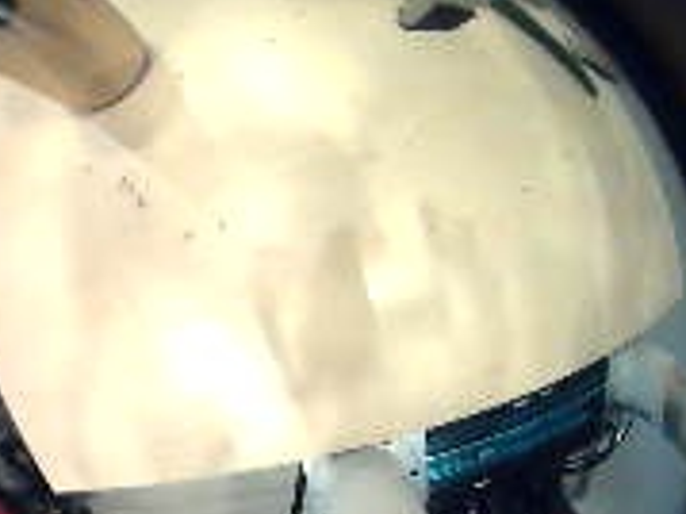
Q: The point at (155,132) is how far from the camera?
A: Its depth is about 22.9 centimetres.
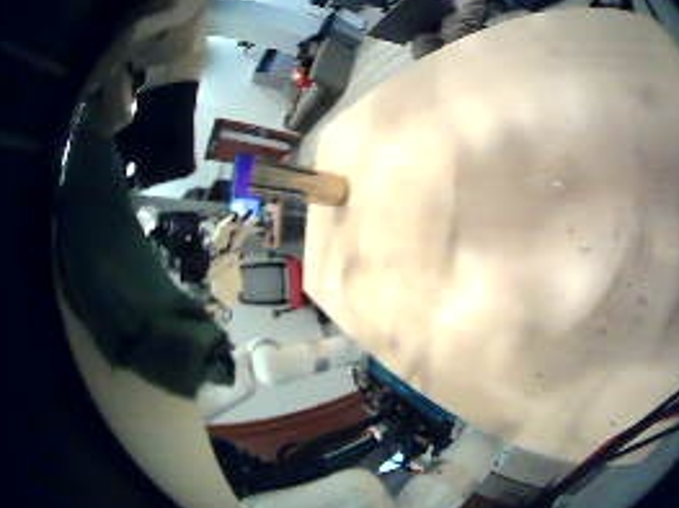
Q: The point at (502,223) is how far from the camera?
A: Its depth is about 19.7 centimetres.
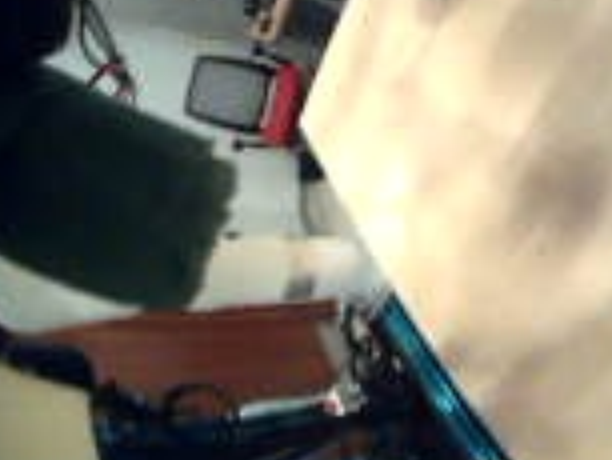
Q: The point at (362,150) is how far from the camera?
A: Its depth is about 46.8 centimetres.
